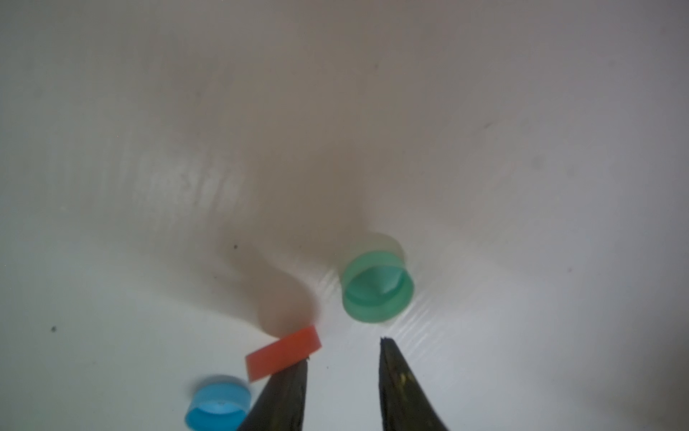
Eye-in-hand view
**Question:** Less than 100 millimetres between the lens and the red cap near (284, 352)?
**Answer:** yes

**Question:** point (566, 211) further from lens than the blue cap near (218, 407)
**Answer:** no

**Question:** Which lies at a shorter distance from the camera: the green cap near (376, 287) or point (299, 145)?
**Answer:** point (299, 145)

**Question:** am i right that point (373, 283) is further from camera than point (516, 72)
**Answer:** yes

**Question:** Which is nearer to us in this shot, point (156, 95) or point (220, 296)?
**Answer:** point (156, 95)

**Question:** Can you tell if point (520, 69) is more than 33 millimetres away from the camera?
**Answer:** yes

